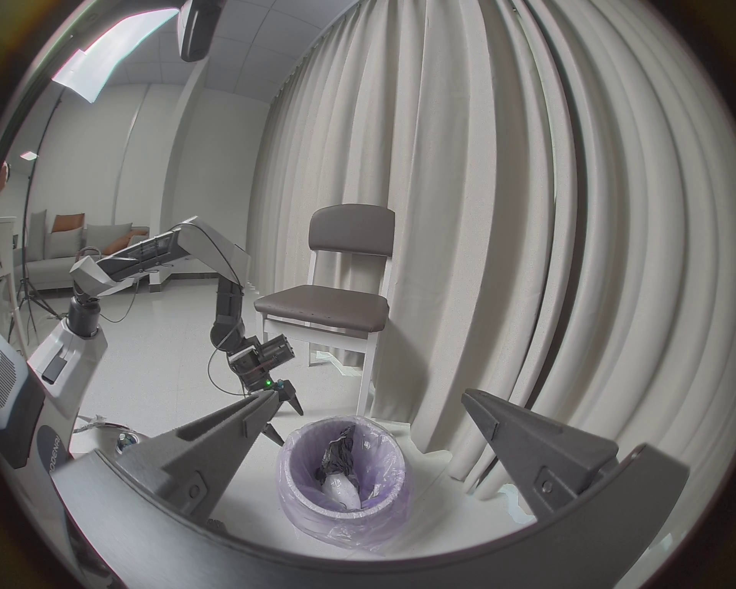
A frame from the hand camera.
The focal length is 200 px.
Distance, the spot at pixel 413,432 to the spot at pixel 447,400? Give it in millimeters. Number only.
222
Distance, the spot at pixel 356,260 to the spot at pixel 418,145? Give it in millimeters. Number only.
521
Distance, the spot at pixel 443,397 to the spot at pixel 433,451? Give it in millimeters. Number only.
239
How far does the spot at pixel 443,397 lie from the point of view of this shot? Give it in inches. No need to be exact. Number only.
19
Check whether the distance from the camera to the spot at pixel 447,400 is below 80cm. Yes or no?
Yes
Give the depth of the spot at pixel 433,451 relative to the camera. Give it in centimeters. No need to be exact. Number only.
52
